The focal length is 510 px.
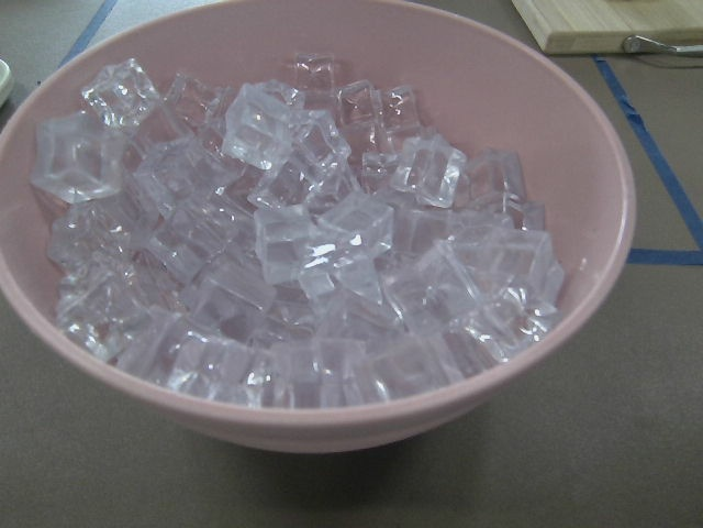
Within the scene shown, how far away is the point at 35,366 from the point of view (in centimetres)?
21.8

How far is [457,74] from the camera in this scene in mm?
226

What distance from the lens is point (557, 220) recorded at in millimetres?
194

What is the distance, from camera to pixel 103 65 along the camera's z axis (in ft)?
0.651

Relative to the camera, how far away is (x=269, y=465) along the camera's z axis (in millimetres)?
195

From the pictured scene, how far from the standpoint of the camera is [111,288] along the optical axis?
14.9 cm

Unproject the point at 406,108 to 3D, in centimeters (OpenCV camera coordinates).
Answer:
(2.6, -7.5, 24.0)

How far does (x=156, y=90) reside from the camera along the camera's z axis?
8.25 inches

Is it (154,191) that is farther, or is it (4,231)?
(154,191)

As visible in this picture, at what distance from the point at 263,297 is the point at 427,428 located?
2.91 inches

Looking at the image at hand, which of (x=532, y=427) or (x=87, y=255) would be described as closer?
(x=87, y=255)

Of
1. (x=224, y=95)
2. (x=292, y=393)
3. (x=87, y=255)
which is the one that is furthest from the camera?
(x=224, y=95)

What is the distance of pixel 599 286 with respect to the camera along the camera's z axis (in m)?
0.129

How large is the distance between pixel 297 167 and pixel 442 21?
8.8 centimetres

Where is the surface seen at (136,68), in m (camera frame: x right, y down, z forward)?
(-0.083, -0.077, 0.197)

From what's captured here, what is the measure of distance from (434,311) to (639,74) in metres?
0.332

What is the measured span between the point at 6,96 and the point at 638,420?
407 millimetres

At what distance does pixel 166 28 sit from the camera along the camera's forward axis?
213 mm

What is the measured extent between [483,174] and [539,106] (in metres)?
0.034

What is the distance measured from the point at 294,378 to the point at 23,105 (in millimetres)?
134

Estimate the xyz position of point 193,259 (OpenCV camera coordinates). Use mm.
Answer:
(-58, -3, 189)

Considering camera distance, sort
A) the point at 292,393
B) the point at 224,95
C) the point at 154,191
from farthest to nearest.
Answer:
the point at 224,95
the point at 154,191
the point at 292,393

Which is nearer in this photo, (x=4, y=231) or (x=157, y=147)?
(x=4, y=231)
